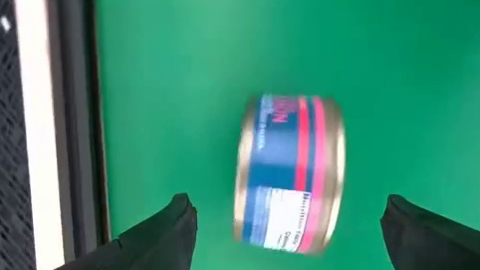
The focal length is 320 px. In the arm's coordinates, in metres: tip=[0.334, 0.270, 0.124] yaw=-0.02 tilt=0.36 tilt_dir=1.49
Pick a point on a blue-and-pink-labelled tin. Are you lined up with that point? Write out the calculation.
Blue-and-pink-labelled tin: at (288, 172)
Where the gripper would land: (281, 202)
Offset right in the picture ≈ 0.003 m
Offset up in the picture ≈ 0.013 m
Picture right, in the arm's axes = (cos(yaw), sin(yaw)) = (cos(-0.02), sin(-0.02)) = (1.000, -0.020)
Picture up, in the arm's axes = (-sin(yaw), cos(yaw)) = (0.020, 1.000)
Move = offset right * picture right + offset up * picture up = 0.003 * (1.000, -0.020) + 0.013 * (0.020, 1.000) = (0.003, 0.013) m
New position = tip + move = (0.334, 0.270) + (0.003, 0.013) = (0.337, 0.283) m
Distance to move = sqrt(0.003^2 + 0.013^2) = 0.013 m
Lined up (within 0.02 m)? 0.013 < 0.02, so yes
